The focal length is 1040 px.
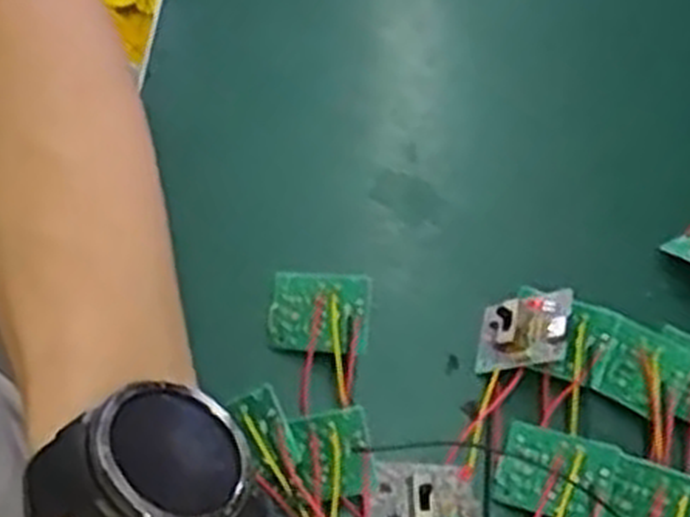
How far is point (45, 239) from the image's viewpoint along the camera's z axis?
1.036 feet

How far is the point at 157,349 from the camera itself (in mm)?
305

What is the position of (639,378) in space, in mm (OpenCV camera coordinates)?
(97, 39, 352)

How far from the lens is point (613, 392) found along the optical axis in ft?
1.167

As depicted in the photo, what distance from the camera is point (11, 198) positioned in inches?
12.82

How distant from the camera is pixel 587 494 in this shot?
0.325m

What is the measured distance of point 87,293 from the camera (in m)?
0.307

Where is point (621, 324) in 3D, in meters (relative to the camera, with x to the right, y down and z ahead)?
(0.091, 0.021, 0.354)

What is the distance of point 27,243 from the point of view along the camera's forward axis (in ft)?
1.038

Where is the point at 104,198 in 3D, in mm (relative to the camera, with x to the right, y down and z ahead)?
(-77, -19, 329)

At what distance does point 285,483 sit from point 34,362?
8.6cm

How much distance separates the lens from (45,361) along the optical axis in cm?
29.4

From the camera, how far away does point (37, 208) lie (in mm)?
322
